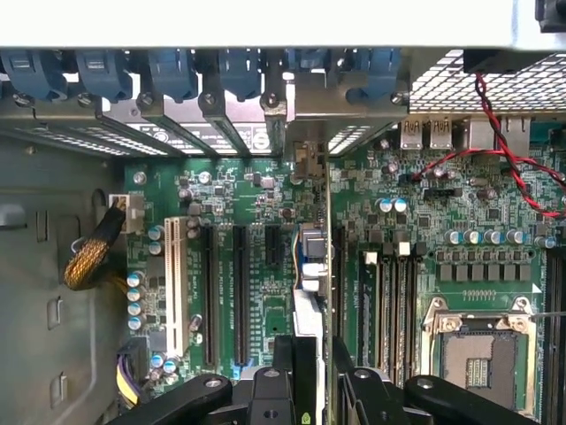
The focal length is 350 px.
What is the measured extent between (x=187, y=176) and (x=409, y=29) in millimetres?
175

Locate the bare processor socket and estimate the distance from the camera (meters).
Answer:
(482,355), 0.228 meters

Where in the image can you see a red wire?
[502, 142]

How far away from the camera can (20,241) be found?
0.475 feet

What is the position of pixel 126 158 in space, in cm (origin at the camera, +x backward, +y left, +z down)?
(-21.7, 9.8, -3.7)

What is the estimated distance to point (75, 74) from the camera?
112 millimetres

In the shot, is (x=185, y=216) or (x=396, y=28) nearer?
(x=396, y=28)

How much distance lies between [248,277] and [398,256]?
0.095 m

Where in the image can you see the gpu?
(309, 305)

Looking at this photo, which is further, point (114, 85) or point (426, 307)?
point (426, 307)

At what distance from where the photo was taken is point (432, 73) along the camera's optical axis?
0.133m

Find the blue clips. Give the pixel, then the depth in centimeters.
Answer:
[169,72], 10.0 centimeters

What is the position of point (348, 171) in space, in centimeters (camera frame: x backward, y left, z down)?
(-22.4, -4.2, -2.9)

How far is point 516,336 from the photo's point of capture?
22.7 cm

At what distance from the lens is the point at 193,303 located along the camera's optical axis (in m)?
0.227

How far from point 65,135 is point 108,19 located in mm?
84

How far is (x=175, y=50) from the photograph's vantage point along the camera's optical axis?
0.096 metres

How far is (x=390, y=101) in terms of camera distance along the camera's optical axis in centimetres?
11.4

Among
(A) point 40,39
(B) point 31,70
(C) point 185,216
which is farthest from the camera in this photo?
(C) point 185,216

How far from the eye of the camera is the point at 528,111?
0.612ft

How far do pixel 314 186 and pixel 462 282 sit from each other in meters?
0.117
